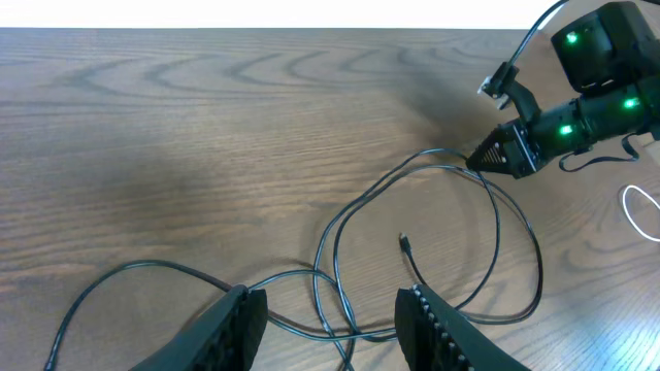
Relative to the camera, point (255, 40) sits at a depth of 0.56 m.
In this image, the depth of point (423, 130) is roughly 0.58 m.
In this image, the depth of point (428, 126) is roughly 0.59 m.
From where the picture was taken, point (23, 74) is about 0.41 m away.
